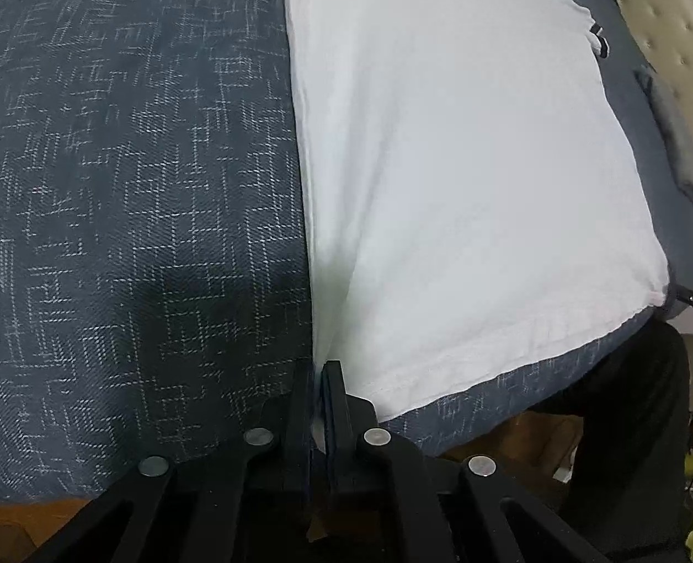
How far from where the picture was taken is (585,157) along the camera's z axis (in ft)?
0.87

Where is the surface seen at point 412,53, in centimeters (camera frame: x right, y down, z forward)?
(4.7, -14.7, 18.2)

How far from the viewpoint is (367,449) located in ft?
0.23

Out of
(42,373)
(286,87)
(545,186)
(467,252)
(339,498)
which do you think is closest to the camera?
(339,498)

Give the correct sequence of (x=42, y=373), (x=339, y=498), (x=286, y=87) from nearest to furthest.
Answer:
(x=339, y=498), (x=42, y=373), (x=286, y=87)

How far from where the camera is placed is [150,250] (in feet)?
0.37

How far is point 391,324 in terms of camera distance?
154mm

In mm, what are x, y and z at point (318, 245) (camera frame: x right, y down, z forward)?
(-12, -15, 144)

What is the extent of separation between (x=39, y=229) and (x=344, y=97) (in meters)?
0.16

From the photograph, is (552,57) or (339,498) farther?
(552,57)

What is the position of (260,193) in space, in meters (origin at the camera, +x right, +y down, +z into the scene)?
(-0.036, -0.037, 0.135)

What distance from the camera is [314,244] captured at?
0.14 metres

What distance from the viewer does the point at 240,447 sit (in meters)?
0.07

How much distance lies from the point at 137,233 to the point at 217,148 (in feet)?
0.16

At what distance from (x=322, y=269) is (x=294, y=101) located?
0.08 metres

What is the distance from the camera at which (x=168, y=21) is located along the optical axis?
11.8 centimetres

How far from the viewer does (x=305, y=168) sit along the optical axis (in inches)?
5.77

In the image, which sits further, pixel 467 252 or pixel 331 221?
pixel 467 252

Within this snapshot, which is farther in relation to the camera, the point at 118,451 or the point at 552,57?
the point at 552,57

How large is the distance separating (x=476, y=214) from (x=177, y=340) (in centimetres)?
17.1

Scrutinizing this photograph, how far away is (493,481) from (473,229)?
0.15m

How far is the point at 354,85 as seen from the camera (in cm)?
16.1

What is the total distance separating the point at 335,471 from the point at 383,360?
0.08 meters
